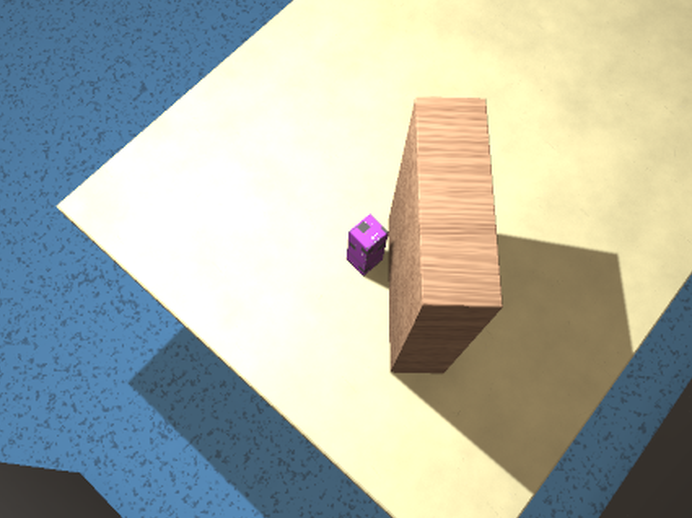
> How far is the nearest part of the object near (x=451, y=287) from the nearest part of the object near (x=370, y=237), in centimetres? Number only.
0.6
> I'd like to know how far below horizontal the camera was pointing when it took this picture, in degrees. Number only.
69
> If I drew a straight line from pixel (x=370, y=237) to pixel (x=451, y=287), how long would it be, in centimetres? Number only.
19.0
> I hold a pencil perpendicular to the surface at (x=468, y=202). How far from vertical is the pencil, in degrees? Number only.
0
